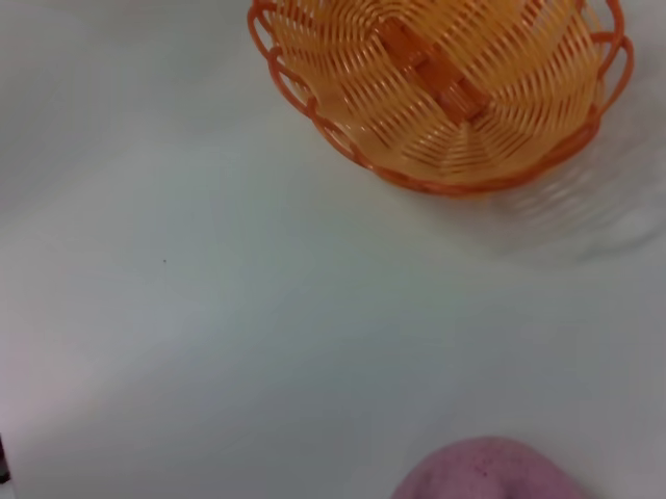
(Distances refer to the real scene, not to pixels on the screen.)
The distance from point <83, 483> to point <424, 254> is 20.3 cm.
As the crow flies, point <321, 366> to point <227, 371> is 4.9 cm.
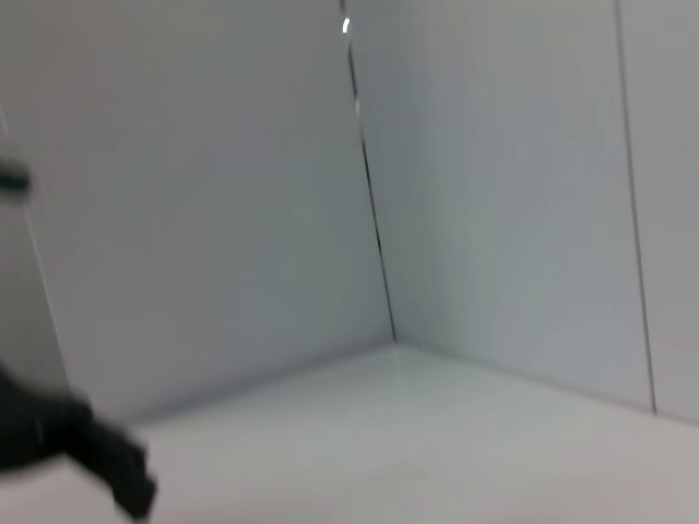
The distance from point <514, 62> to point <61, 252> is 53.4 cm.
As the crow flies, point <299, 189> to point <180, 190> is 15.6 cm.
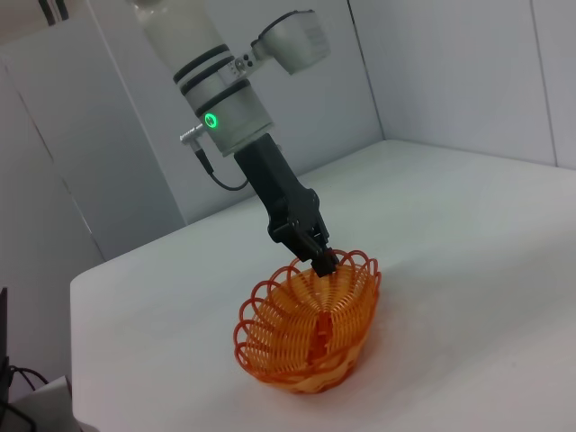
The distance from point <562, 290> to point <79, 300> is 67.7 cm.
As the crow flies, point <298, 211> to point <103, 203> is 83.1 cm.
